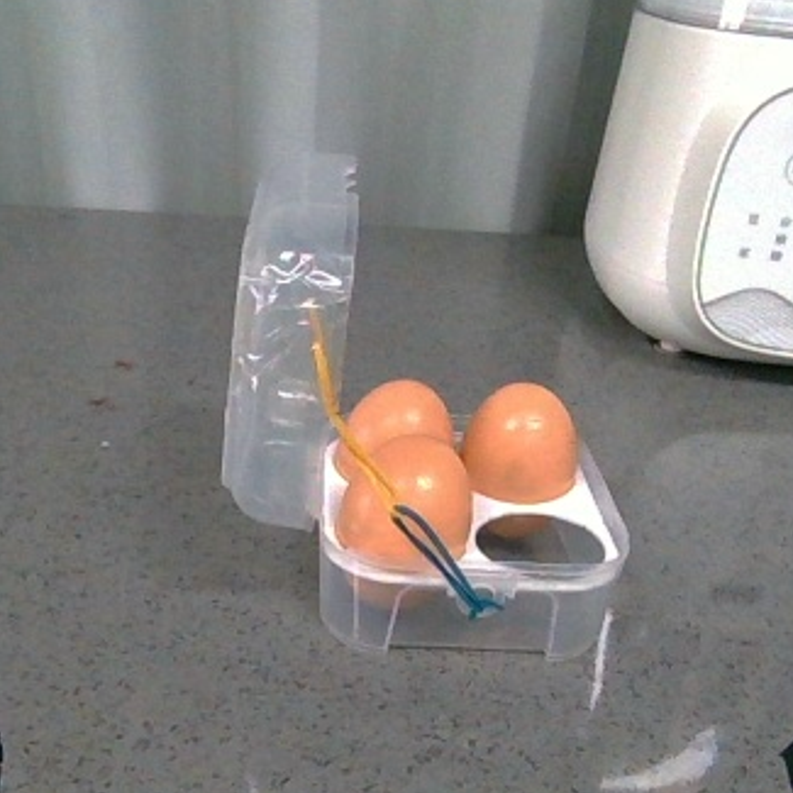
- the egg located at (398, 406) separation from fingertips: 249 mm
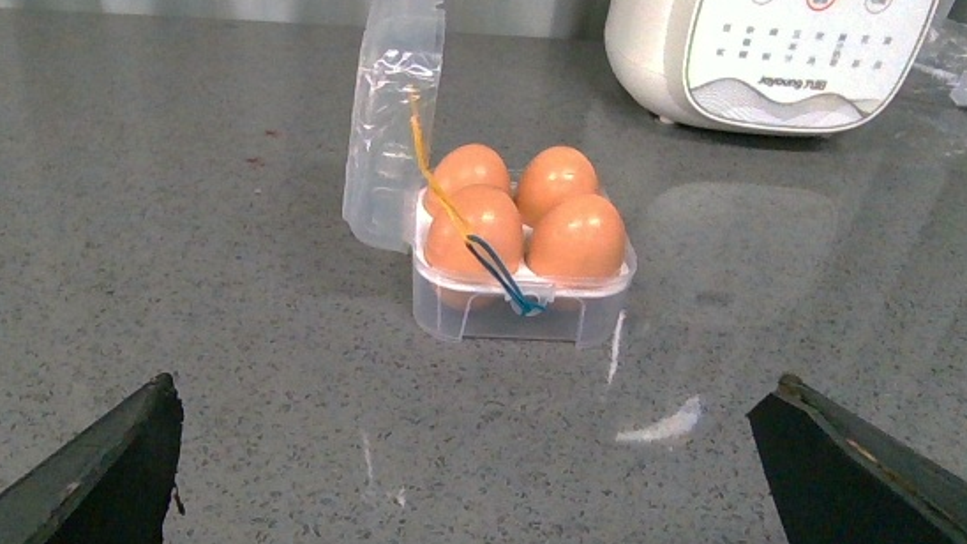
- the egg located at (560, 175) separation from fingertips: 252 mm
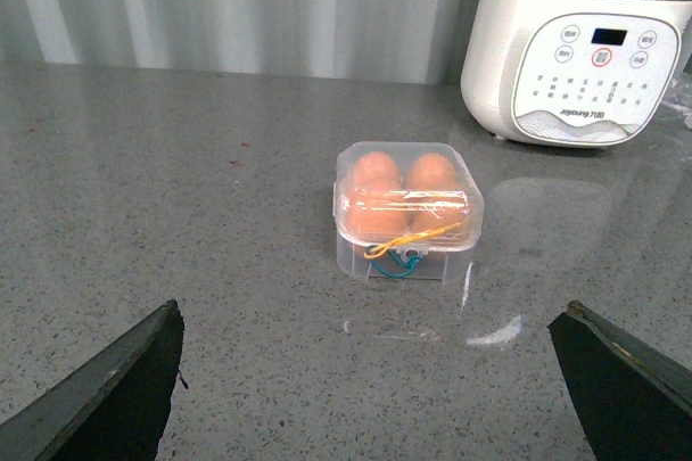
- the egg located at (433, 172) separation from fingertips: 245 mm
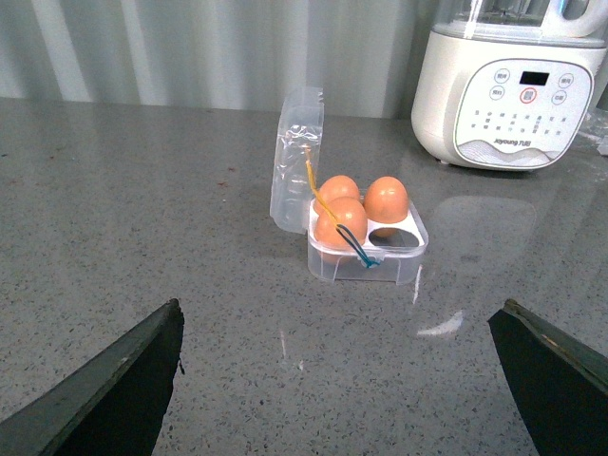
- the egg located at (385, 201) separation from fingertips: 247 mm
